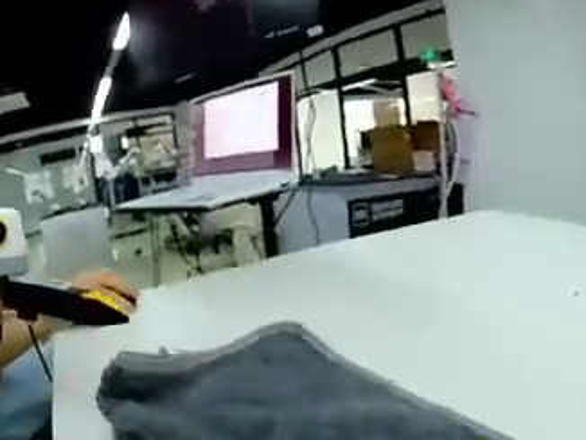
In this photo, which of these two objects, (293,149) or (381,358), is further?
(293,149)

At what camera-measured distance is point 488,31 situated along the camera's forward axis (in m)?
2.279

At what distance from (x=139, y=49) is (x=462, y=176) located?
2.424m

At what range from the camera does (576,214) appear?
2076 mm

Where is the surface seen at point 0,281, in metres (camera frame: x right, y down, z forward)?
(-0.273, 0.045, 0.277)

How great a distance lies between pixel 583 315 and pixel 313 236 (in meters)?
2.269

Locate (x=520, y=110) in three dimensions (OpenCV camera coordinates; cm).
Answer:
(158.4, -83.2, 226.0)

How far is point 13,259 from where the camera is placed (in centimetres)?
28.1

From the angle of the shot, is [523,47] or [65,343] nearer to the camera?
[65,343]

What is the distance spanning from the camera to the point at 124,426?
189mm

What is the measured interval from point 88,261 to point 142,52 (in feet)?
8.845

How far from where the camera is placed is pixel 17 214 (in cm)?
28.4

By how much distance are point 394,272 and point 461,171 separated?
7.925 ft

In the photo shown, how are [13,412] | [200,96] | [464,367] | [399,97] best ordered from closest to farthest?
[464,367]
[13,412]
[200,96]
[399,97]

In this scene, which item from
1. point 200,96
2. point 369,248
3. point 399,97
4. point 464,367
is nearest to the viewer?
point 464,367

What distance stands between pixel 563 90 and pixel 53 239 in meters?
4.142

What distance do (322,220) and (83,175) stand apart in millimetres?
4461

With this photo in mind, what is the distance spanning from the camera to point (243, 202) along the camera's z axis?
717mm

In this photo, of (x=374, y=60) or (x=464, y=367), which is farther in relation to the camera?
(x=374, y=60)

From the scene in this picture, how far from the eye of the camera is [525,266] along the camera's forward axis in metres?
0.544

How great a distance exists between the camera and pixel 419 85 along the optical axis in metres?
3.641

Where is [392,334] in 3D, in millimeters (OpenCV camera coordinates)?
(104, 115, 367)

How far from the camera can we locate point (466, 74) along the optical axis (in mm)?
2490
